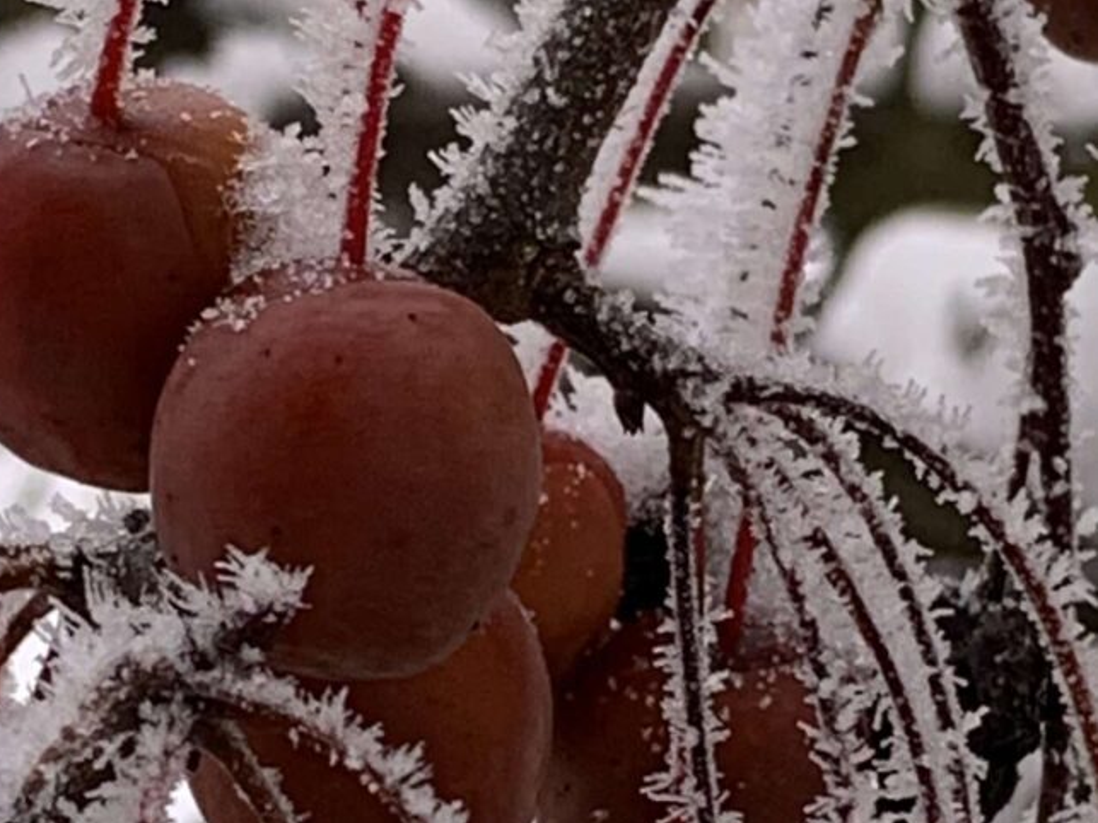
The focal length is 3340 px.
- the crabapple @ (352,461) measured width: 1.9cm.
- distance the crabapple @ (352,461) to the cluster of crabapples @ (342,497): 0.2cm.
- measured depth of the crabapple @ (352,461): 15.7cm.
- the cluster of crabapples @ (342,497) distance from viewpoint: 15.7cm.
